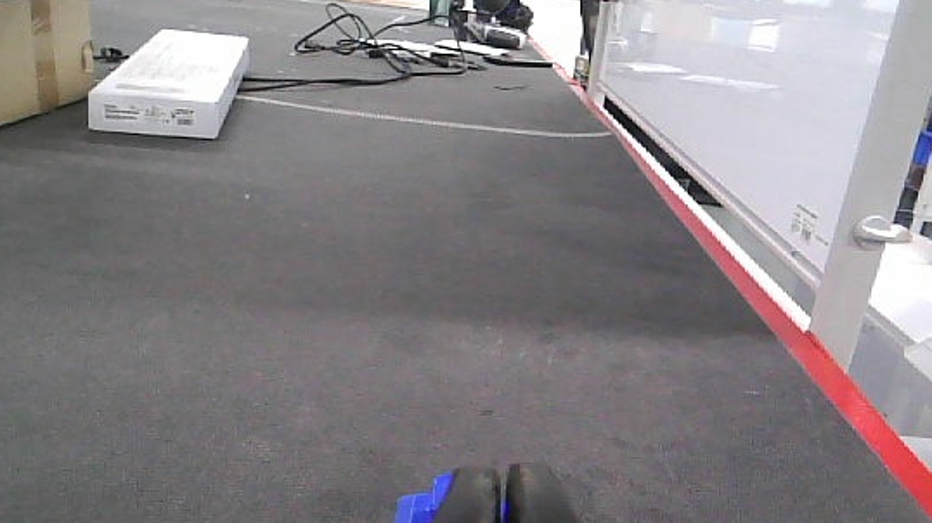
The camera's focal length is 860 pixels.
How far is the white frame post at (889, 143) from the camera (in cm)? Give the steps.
Actual span ≈ 3.8 cm
Edges: (861, 135), (913, 150)
Span in the image = sqrt((913 - 861)^2 + (150 - 135)^2) = 54 px
Depth = focal length * actual span / span in the image = 860 * 3.8 / 54 = 60.5 cm
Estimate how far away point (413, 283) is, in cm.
68.4
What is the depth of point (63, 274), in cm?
62.2
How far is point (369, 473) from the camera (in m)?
0.434
